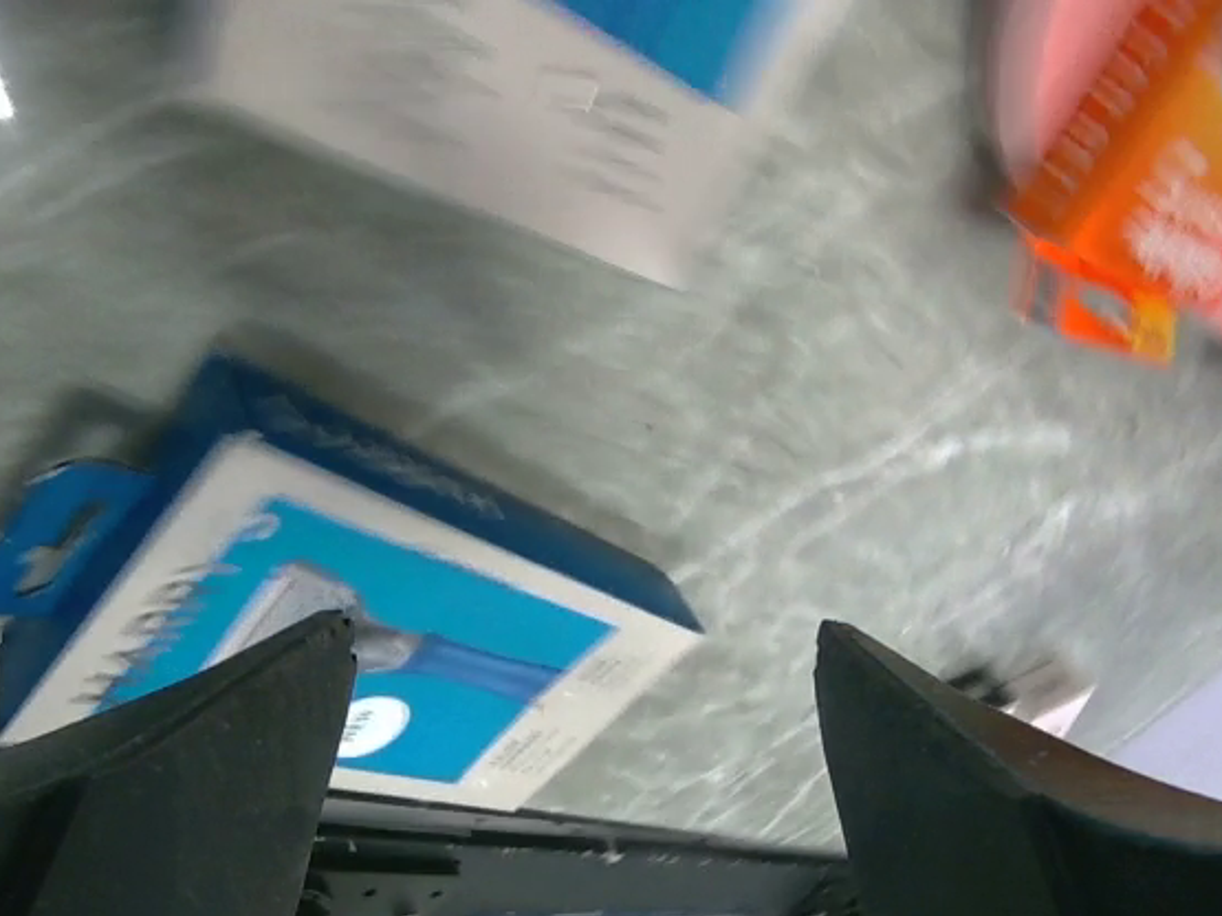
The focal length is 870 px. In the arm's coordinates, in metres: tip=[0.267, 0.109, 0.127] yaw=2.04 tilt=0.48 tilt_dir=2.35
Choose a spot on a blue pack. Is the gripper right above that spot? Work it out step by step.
Blue pack: pixel (511, 628)
Going straight down, the gripper lands at: (401, 328)
Gap right in the image ≈ 0.011 m
Gap up in the image ≈ -0.093 m
Image right, in the arm's axes = (cos(yaw), sin(yaw)) = (cos(2.04), sin(2.04)) = (-0.452, 0.892)
Image up, in the arm's axes = (-sin(yaw), cos(yaw)) = (-0.892, -0.452)
Move = gap right * image right + gap up * image up = 0.011 * (-0.452, 0.892) + (-0.093) * (-0.892, -0.452) = (0.078, 0.052) m
New position = tip + move = (0.267, 0.109) + (0.078, 0.052) = (0.345, 0.161) m
Distance to move = sqrt(0.078^2 + 0.052^2) = 0.094 m
Lined up (within 0.02 m)? 0.094 >= 0.02, so no
